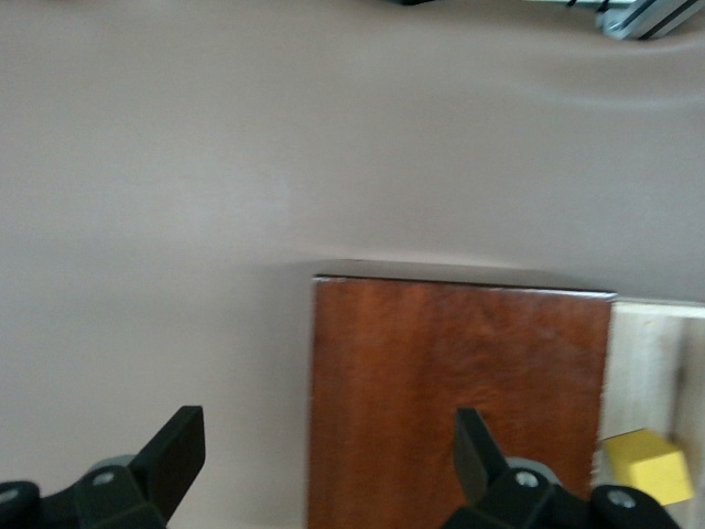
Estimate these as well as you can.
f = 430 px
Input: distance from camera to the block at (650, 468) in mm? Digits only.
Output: 418
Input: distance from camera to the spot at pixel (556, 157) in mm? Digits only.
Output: 552
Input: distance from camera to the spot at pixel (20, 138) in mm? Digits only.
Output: 614
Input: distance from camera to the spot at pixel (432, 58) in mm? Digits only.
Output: 555
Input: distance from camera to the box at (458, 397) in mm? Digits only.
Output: 376
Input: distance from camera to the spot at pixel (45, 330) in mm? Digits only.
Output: 636
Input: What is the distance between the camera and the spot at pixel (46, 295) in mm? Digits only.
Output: 631
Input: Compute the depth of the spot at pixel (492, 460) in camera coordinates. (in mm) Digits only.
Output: 117
